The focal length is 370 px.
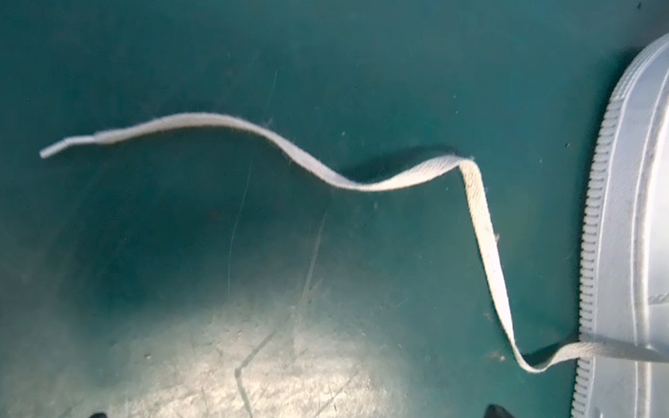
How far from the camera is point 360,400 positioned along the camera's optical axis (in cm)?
17.3

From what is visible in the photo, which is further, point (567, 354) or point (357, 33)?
point (567, 354)

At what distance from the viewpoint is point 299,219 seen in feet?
0.506

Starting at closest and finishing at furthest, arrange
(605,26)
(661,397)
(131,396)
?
(131,396)
(661,397)
(605,26)

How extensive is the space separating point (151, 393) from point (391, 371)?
10.8cm

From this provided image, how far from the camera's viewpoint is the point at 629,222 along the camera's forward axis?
21.1 cm

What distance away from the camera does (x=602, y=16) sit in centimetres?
22.7

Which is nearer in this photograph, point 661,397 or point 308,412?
point 308,412

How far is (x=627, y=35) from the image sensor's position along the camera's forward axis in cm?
23.7

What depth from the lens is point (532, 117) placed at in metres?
0.208

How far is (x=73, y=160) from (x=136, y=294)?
4.9 cm

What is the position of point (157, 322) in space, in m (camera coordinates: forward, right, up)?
(0.131, -0.068, -0.040)

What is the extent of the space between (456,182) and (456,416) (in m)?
0.114

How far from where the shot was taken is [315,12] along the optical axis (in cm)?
15.1

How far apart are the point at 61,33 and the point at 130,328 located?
98 mm

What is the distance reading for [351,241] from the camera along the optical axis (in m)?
0.166

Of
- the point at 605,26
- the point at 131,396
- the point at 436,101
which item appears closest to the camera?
the point at 131,396

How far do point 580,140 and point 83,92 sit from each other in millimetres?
248

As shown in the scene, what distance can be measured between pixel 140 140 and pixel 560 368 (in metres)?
0.254

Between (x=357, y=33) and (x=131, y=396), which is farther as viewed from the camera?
(x=357, y=33)

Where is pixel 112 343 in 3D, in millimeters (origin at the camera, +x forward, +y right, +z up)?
(125, -81, -46)

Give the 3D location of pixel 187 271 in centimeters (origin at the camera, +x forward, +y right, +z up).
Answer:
(13.5, -5.7, -2.3)

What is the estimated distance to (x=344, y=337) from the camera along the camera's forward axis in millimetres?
167
